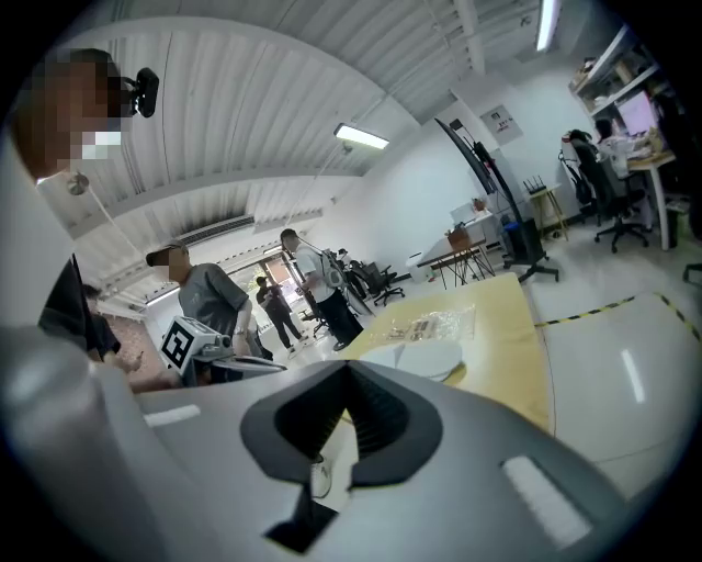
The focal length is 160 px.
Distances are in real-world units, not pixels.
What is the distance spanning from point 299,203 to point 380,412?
14.855 feet

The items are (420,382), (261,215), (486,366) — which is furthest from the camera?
(261,215)

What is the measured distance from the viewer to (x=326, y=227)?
5253 mm

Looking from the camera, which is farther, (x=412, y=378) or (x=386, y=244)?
(x=386, y=244)

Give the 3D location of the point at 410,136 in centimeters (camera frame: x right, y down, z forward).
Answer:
(128.2, -292.6, 268.4)

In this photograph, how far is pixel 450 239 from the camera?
1.476m

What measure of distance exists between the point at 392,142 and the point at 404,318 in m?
3.817

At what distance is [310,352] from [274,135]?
3.415 metres

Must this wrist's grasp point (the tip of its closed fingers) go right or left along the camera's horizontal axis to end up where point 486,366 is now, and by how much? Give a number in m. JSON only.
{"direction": "right", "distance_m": 0.279}

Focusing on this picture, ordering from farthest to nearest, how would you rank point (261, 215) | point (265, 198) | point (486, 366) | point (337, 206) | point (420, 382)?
point (337, 206) > point (261, 215) > point (265, 198) > point (486, 366) > point (420, 382)

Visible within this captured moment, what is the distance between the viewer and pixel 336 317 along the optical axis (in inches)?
68.33

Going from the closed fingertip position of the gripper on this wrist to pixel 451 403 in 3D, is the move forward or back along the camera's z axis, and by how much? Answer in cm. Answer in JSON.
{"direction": "back", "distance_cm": 5.3}

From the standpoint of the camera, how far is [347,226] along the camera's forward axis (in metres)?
4.695

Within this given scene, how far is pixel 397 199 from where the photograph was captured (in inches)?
136.31

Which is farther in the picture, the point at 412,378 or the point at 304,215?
the point at 304,215

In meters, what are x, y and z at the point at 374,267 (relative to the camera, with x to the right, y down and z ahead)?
(0.701, -0.300, 4.435)

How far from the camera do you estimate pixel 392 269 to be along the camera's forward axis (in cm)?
423.5

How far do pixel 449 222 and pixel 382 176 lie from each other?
1.844 m

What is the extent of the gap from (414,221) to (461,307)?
3401 mm

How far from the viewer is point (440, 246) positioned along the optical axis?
168.5 cm

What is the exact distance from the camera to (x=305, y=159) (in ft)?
8.254

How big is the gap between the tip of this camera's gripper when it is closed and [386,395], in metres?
0.047

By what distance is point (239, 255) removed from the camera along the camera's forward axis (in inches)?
177.66

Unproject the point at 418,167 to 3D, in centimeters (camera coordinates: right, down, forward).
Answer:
(143.5, -228.3, 288.8)

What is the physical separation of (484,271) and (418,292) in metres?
1.179

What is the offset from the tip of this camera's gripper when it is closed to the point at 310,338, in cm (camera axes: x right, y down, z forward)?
(-83.3, 129.2, 341.7)

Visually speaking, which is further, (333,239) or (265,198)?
(333,239)
